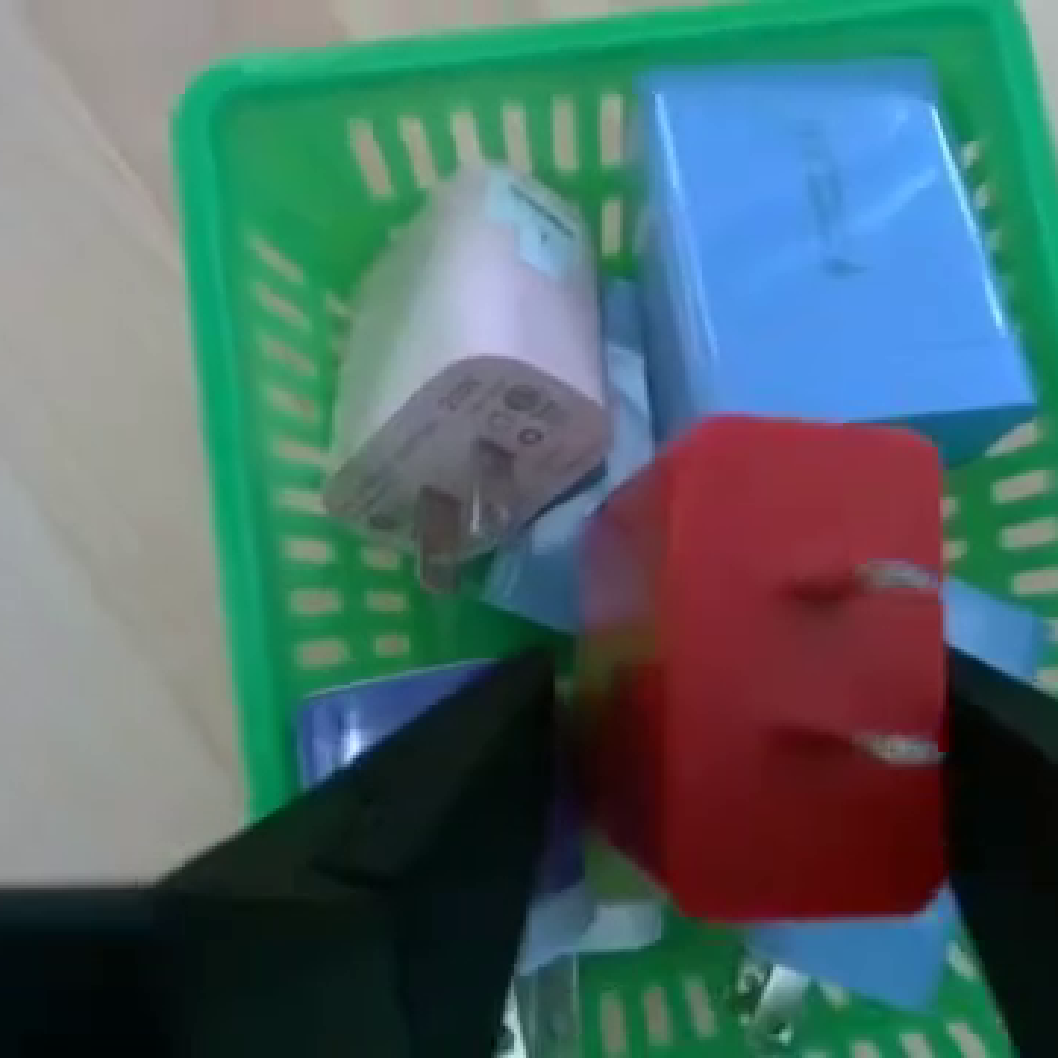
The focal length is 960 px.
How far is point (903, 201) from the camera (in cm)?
12.8
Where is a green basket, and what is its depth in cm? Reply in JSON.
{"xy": [324, 133], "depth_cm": 12.8}
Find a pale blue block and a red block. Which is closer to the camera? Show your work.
Pale blue block: at (821, 295), depth ≈ 12.4 cm
Red block: at (756, 650), depth ≈ 8.4 cm
Compare the depths: 8.4 < 12.4
Closer to the camera: red block
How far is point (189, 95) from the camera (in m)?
0.118
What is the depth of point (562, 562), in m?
0.127
